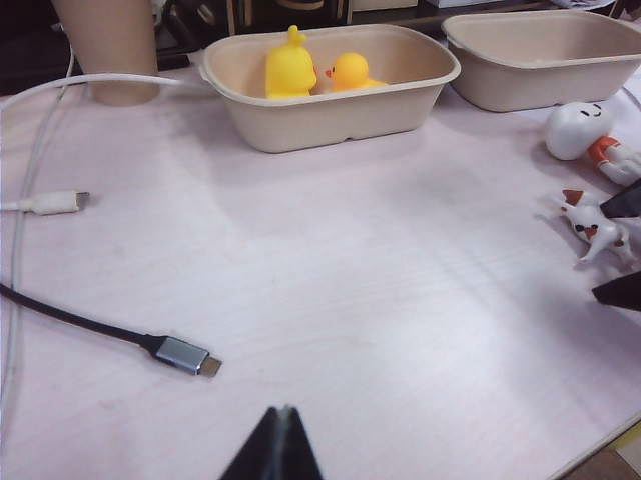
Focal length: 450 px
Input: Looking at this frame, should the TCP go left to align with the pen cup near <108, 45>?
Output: yes
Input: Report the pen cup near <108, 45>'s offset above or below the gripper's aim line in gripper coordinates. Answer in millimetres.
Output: Go 44 millimetres up.
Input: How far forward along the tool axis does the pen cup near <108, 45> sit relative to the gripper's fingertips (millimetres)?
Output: About 287 millimetres along the axis.
